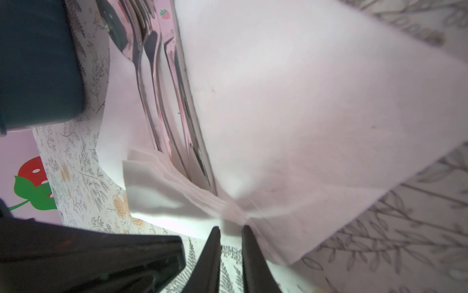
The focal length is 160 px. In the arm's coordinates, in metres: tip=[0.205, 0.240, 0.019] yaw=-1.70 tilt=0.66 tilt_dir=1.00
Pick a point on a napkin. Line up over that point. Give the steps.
Napkin: pixel (332, 105)
Spot straight below the gripper: (233, 232)
Error right in the picture: about 0.042 m
Error up in the picture: about 0.069 m
Picture right, in the arm's axes = (cos(yaw), sin(yaw)) = (cos(-1.70), sin(-1.70)) = (-0.129, -0.992)
Picture up, in the arm's axes = (-sin(yaw), cos(yaw)) = (0.992, -0.129)
Move = error right * picture right + error up * picture up = 0.042 * (-0.129, -0.992) + 0.069 * (0.992, -0.129) = (0.063, -0.051) m
Goal = tip + move = (0.205, 0.240) + (0.063, -0.051) = (0.268, 0.189) m
Distance to move = sqrt(0.063^2 + (-0.051)^2) = 0.081 m
Lined up before moving (within 0.02 m)? 0.081 >= 0.02, so no
